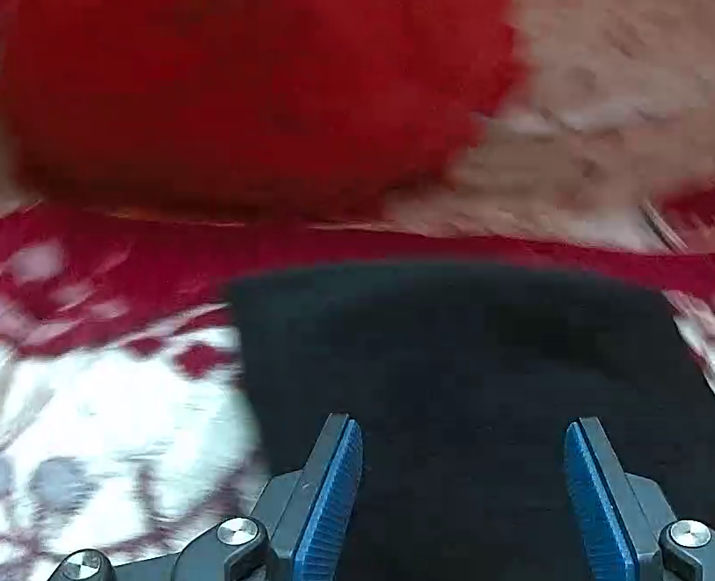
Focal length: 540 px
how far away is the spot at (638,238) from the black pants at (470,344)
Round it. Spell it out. Seventeen inches.
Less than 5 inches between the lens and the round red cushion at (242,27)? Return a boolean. False
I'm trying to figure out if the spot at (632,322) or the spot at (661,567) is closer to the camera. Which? The spot at (661,567).
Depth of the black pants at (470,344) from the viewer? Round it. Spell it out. Eight inches.
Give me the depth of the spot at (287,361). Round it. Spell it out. Seven inches.
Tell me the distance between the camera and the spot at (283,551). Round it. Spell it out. Three inches.
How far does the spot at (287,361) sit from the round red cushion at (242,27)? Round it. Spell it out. Nine inches.
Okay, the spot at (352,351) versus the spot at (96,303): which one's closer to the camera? The spot at (352,351).
